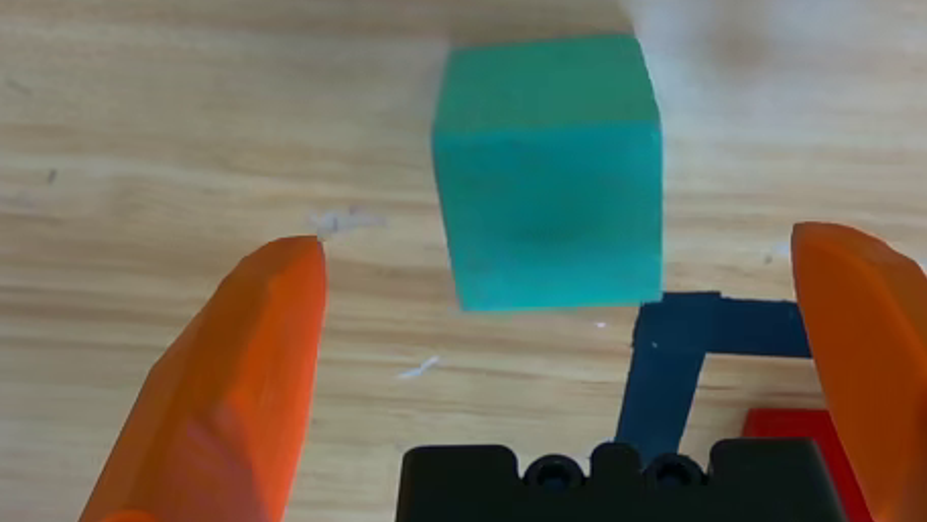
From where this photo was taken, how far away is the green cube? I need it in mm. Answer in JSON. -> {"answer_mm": 138}
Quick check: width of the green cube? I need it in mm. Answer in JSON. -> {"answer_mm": 39}
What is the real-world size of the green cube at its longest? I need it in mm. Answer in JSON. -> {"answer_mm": 55}
